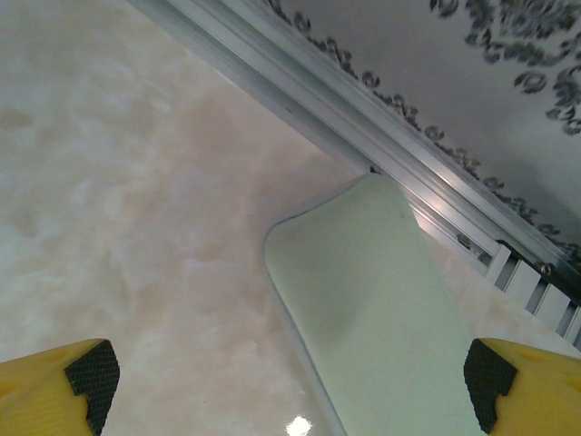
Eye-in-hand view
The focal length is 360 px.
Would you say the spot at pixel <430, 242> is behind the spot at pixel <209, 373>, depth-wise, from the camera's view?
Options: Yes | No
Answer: Yes
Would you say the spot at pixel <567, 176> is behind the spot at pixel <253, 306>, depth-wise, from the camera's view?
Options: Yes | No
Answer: Yes
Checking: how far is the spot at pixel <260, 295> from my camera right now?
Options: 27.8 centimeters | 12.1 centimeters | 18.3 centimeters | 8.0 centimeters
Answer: 18.3 centimeters
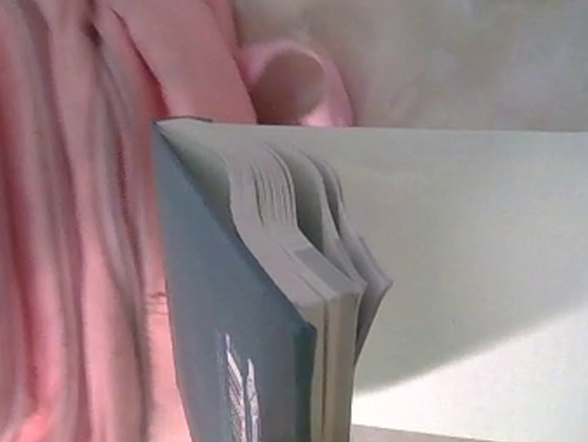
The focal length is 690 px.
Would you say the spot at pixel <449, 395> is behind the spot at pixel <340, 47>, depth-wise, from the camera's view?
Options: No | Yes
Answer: No
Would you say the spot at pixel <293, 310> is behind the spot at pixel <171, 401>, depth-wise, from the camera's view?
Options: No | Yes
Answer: No
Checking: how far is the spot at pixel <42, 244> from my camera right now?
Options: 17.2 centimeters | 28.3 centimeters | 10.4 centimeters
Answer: 28.3 centimeters
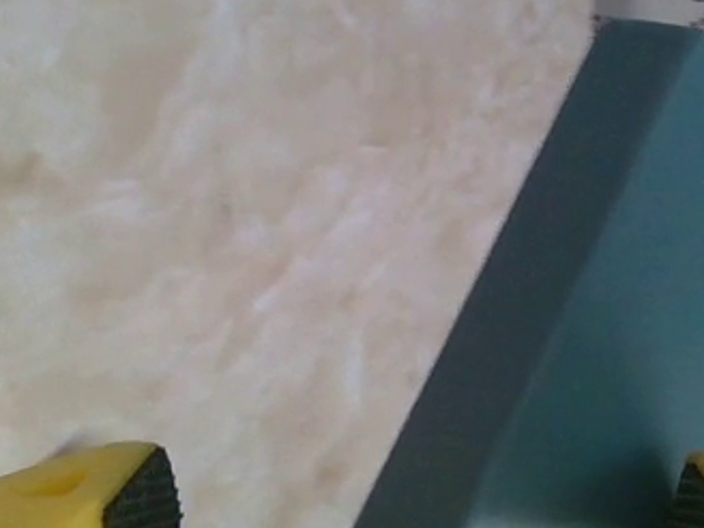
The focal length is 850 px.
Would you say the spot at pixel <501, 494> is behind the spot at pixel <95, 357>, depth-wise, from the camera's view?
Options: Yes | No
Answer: No
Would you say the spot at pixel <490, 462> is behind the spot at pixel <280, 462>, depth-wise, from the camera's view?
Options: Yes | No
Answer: No
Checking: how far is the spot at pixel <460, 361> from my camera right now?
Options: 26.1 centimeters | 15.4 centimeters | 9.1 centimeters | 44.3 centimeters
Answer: 9.1 centimeters
